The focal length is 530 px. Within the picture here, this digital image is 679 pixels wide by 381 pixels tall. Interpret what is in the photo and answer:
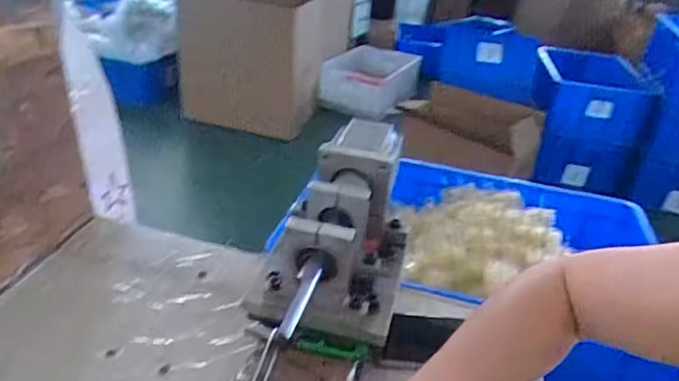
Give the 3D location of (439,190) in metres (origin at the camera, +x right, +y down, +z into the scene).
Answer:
(0.191, -0.001, 1.018)

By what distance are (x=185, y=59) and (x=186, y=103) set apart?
35.9cm

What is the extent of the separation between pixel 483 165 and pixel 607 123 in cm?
48.4

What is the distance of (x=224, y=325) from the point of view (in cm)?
58.8

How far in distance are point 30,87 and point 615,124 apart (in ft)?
6.355

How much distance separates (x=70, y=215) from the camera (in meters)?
0.692

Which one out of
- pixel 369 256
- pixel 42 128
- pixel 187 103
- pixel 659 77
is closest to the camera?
pixel 369 256

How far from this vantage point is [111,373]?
0.533m

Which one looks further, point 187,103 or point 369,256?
point 187,103

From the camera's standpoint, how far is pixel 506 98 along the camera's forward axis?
199.8 cm

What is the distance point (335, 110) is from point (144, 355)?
7.497ft

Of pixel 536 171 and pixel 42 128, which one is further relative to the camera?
pixel 536 171

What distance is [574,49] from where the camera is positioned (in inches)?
92.00

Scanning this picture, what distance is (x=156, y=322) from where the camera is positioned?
59.5 centimetres

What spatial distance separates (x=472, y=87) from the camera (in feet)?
6.738

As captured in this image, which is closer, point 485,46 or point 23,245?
point 23,245

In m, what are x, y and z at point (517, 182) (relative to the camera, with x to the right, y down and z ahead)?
(0.327, -0.014, 0.983)

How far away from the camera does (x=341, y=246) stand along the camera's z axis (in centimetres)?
46.6

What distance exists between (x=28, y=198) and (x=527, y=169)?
1828 mm

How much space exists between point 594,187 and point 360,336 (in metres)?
1.852

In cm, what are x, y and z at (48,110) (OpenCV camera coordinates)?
(-34.2, -9.4, 62.8)

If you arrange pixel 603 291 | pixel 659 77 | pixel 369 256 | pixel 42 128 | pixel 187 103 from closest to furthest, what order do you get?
pixel 603 291, pixel 369 256, pixel 42 128, pixel 659 77, pixel 187 103

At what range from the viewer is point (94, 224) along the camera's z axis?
2.268 ft
